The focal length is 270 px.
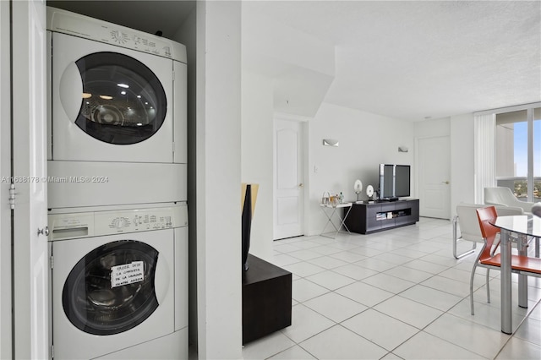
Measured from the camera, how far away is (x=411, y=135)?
24.8 ft

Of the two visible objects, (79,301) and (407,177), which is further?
(407,177)

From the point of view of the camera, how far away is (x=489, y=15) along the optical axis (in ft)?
8.43

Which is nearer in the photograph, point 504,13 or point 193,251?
point 193,251

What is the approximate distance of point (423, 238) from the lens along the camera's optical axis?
504 cm

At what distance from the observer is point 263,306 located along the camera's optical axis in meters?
1.92

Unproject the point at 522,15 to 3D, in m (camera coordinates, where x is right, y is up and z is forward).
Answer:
(2.37, 1.54, 2.58)

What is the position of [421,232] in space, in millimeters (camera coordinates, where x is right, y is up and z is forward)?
(3049, -1068, 5551)

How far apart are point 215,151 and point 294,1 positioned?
1705 millimetres

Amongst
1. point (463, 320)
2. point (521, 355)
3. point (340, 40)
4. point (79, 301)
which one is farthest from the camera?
point (340, 40)

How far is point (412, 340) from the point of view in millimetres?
1917

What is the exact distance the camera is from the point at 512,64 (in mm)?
3711

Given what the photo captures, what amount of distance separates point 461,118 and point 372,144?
228cm

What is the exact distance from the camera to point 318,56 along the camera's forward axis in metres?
3.07

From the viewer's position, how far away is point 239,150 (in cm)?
162

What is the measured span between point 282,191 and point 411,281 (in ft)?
8.33

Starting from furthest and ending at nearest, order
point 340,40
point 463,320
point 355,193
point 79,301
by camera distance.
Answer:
point 355,193 > point 340,40 > point 463,320 > point 79,301

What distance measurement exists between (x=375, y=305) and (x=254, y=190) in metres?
1.51

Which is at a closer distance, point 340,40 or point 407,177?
point 340,40

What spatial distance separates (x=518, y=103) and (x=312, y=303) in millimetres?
6318

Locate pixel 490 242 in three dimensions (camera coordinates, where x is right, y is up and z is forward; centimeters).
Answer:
(193, -54, 241)

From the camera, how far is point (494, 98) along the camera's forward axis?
5.28m

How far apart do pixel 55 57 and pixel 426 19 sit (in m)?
3.01
